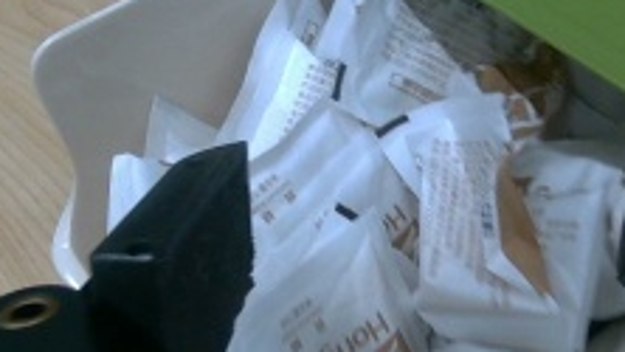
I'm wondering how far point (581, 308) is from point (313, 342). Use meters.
0.061 metres.
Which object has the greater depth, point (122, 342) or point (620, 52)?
Point (620, 52).
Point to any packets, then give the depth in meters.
(373, 288), 0.154 metres
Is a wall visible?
No.
